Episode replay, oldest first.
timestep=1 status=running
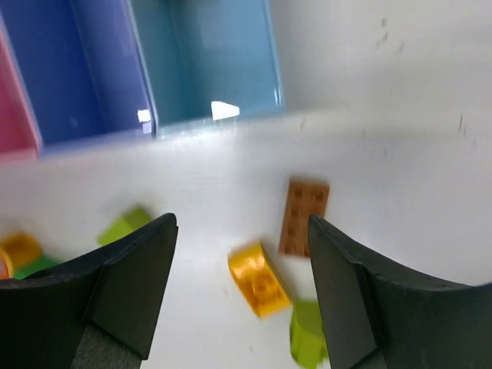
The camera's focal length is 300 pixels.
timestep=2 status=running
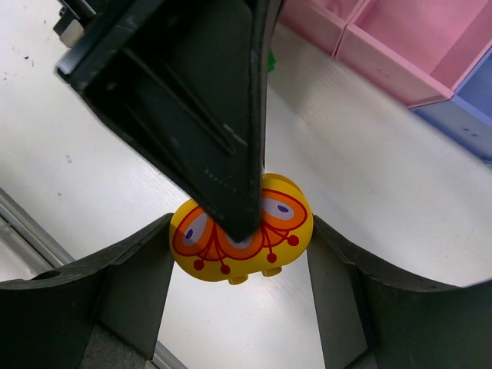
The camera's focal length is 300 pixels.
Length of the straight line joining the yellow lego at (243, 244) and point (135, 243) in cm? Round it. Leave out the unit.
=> 4
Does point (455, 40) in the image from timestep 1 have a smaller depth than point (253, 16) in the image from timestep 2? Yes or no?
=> no
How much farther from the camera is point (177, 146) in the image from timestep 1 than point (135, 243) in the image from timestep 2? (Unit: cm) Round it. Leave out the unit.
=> 14
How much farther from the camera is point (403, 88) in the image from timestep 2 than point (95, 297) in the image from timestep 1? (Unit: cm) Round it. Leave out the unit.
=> 14
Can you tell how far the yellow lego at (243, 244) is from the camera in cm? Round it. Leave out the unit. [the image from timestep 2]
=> 13
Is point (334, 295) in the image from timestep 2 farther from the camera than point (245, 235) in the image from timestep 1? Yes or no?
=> no
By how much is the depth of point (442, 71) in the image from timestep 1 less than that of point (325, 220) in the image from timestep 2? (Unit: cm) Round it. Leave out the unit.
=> 6
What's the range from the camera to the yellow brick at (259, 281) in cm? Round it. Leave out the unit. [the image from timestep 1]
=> 24
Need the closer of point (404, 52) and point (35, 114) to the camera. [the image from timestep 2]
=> point (404, 52)
